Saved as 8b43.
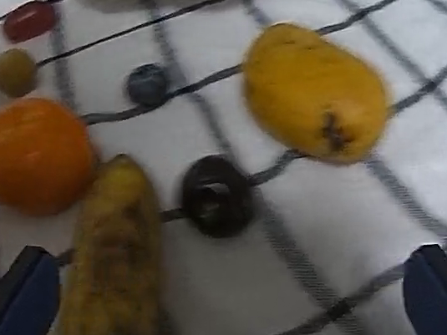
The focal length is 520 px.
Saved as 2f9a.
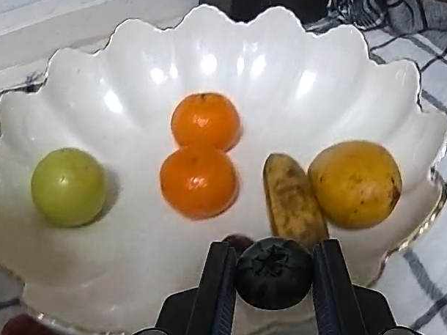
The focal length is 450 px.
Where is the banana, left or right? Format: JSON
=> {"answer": "right"}
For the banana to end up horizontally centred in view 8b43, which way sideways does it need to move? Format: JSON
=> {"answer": "right"}
